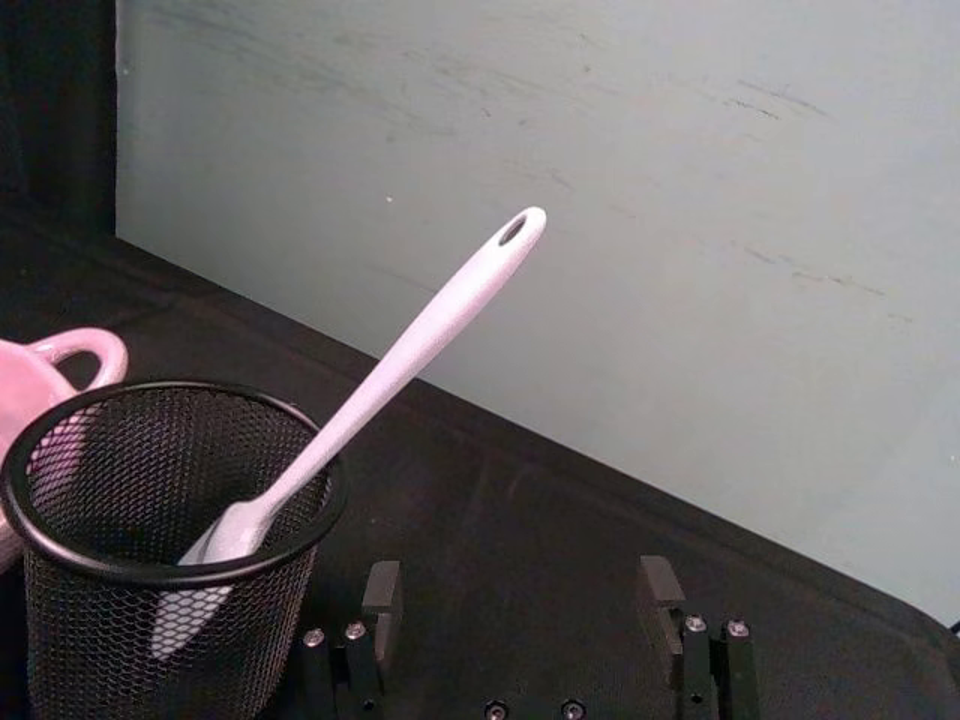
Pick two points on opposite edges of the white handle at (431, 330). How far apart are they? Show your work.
Physical span ≈ 12.9 cm
Opposite edges: (264, 508), (543, 212)
Span in the image = √((543 − 264)² + (508 − 212)²) = 407 px
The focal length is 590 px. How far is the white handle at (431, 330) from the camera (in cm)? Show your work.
Distance = focal length × physical span ÷ span in the image = 590 × 12.9 ÷ 407 = 18.7 cm
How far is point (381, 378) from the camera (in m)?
0.181
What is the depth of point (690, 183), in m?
0.626
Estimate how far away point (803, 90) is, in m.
0.566
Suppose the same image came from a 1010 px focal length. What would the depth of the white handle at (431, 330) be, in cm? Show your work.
Distance = focal length × physical span ÷ span in the image = 1010 × 12.9 ÷ 407 = 32.0 cm
